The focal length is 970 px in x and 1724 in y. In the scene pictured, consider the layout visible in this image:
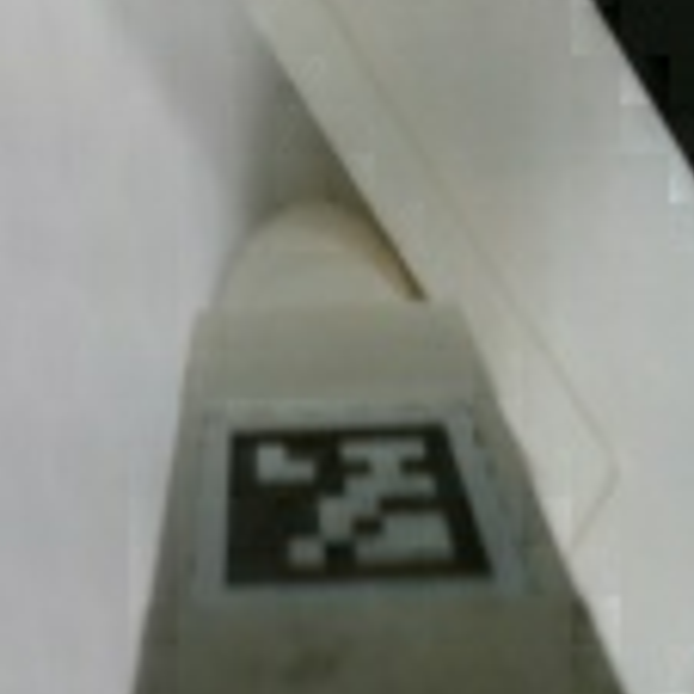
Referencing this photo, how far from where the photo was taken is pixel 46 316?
0.143 metres

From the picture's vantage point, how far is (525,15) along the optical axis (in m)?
0.115

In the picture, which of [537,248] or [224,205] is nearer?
[537,248]

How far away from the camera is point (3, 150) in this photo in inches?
5.48

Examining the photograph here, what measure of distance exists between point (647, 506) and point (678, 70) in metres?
0.041

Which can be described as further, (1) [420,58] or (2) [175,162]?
(2) [175,162]

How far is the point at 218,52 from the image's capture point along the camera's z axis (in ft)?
0.458

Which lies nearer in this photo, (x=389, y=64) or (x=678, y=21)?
(x=389, y=64)

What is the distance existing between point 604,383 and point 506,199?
18 mm

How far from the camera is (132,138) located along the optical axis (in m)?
0.140

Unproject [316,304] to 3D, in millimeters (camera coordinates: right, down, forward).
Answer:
(-4, -3, 125)

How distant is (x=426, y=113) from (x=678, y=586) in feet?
0.155

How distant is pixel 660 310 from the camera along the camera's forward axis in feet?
0.399

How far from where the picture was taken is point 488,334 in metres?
0.120

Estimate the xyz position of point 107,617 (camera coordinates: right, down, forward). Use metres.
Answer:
(-0.038, 0.024, 0.151)

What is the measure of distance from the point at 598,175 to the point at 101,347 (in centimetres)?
7.3

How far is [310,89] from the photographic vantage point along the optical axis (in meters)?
0.115

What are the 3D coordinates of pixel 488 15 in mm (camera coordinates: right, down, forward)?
(17, -22, 115)

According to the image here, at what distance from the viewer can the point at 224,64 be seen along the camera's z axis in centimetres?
14.0
